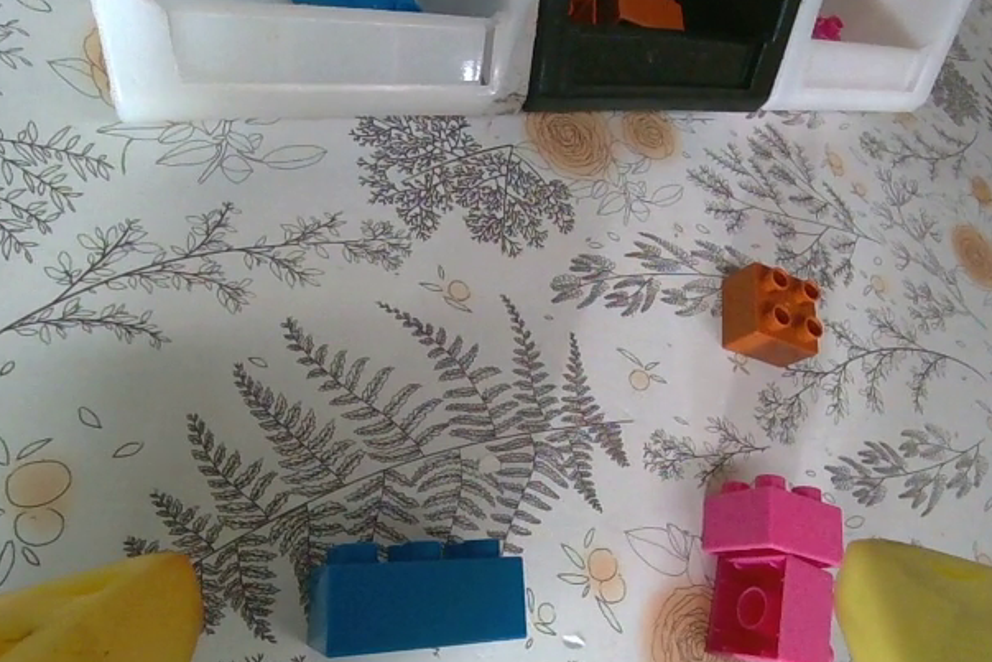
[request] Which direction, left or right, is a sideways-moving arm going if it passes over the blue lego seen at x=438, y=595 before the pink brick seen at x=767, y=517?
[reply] right
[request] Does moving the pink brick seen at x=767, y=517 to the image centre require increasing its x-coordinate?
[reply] no
